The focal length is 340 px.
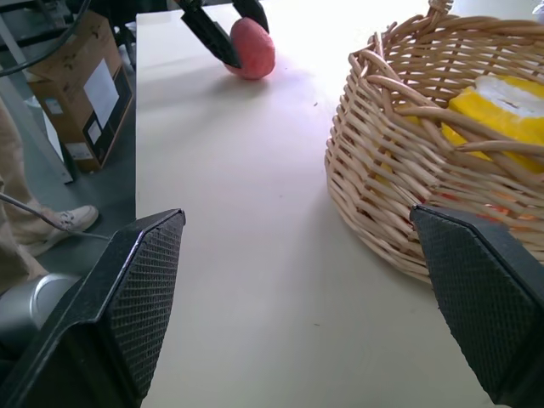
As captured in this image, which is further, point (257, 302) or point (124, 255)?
point (257, 302)

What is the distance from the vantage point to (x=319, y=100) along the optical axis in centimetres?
36.0

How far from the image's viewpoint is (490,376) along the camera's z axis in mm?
66

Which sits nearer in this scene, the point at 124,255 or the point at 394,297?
the point at 124,255

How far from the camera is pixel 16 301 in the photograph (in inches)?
12.66

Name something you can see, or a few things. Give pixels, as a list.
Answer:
- cardboard box [81,94]

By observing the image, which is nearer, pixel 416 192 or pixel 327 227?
pixel 416 192

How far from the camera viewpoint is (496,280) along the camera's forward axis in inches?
2.51

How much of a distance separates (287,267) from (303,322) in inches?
1.47

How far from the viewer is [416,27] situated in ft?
0.79

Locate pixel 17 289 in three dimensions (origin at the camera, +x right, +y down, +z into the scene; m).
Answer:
(-0.253, 0.087, 0.336)

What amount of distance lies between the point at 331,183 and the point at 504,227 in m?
0.16

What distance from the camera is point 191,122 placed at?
0.34 m

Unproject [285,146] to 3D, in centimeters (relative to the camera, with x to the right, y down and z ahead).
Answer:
(1.6, -5.1, 30.2)

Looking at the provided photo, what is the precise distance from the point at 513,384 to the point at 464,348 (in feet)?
0.04

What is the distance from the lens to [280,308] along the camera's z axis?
19.4 centimetres

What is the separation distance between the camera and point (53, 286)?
1.186 ft

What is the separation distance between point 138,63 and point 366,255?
396 mm
